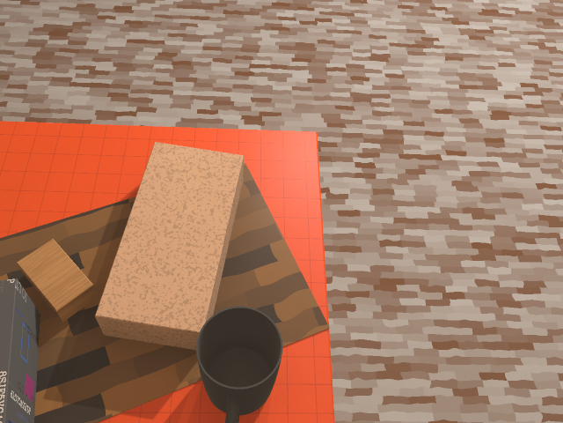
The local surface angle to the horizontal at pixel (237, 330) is 88 degrees.
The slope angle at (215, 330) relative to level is 89 degrees.
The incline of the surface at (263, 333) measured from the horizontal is 88 degrees.
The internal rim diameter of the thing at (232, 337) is 6.9 cm.
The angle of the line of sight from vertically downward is 34 degrees.
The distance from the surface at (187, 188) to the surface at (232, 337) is 17.0 cm.
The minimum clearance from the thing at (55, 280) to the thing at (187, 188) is 1.8 cm.
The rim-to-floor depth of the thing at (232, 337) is 8.7 cm.
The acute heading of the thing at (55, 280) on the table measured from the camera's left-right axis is 46 degrees.
